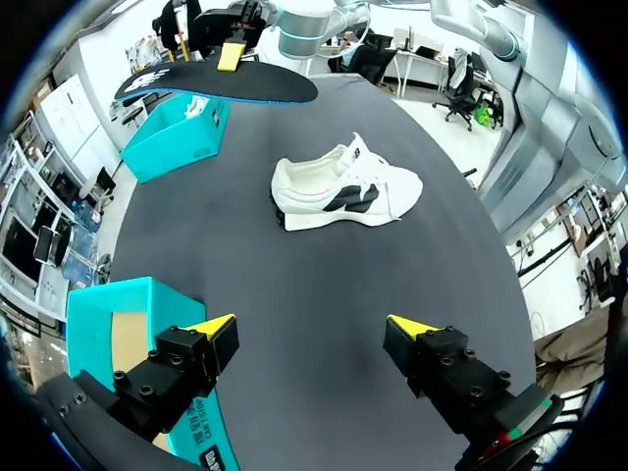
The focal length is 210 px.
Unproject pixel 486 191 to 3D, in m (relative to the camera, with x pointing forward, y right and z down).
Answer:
(0.592, 0.692, -0.194)

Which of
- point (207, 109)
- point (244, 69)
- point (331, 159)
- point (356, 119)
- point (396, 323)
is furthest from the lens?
point (356, 119)

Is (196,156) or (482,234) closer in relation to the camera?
(482,234)

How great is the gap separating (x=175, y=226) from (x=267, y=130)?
380 mm

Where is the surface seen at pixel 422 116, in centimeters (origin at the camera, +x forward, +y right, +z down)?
(201.3, 139.8, -157.7)

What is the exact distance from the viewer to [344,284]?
0.323 m

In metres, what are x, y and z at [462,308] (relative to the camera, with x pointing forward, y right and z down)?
(0.285, 0.269, 0.122)

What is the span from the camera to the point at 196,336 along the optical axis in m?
0.064

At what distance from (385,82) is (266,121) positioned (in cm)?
334.3

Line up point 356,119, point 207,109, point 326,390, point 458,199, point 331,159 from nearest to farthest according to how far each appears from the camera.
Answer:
1. point 326,390
2. point 331,159
3. point 458,199
4. point 207,109
5. point 356,119

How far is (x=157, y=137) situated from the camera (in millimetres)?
385

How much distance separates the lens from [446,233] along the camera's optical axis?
35.9cm

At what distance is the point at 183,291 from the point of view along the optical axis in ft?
1.050

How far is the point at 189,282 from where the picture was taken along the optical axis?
330 millimetres

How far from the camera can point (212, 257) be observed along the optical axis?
0.352m

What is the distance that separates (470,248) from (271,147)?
0.534 meters

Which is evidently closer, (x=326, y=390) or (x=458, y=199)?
(x=326, y=390)

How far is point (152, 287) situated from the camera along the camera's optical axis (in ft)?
0.604

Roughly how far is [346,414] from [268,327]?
185mm

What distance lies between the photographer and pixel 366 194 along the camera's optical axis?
331mm

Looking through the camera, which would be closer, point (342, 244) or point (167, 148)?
point (342, 244)

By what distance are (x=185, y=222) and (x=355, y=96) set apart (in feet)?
2.464

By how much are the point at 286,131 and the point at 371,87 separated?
22.02 inches
